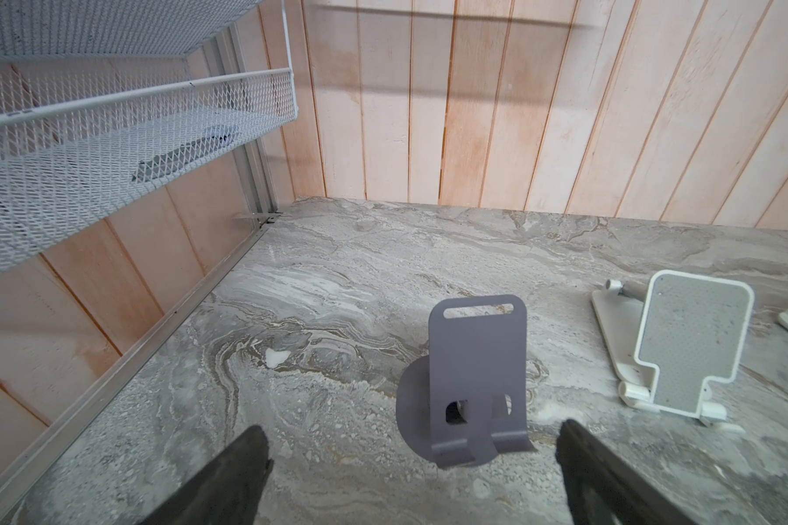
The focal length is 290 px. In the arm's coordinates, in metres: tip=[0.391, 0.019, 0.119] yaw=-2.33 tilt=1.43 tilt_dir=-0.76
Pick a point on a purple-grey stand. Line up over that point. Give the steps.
Purple-grey stand: pixel (462, 387)
Spot straight below the gripper: below the image
Error right in the image ≈ 0.031 m
Error up in the image ≈ 0.054 m
Image right, in the arm's axes = (cos(yaw), sin(yaw)) = (cos(-2.33), sin(-2.33)) = (-0.688, -0.725)
Image up, in the arm's axes = (-sin(yaw), cos(yaw)) = (0.725, -0.688)
Move = error right × image right + error up × image up = 0.031 × (-0.688, -0.725) + 0.054 × (0.725, -0.688) = (0.018, -0.060) m
Target = tip + move = (0.391, 0.019) + (0.018, -0.060) = (0.409, -0.041) m
Distance to move = √(0.018² + (-0.060)²) = 0.063 m
Lined up before moving (within 0.02 m)? 0.063 ≥ 0.02, so no
